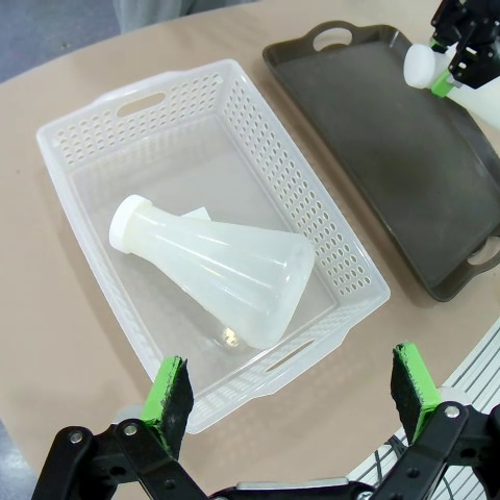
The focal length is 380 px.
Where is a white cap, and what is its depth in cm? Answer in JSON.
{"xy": [134, 202], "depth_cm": 30.9}
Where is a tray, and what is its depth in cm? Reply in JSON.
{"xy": [424, 166], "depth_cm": 48.7}
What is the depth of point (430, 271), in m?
0.442
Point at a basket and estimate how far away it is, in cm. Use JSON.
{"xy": [210, 148], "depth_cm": 40.1}
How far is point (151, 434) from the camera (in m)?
0.090
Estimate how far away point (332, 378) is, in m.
0.373
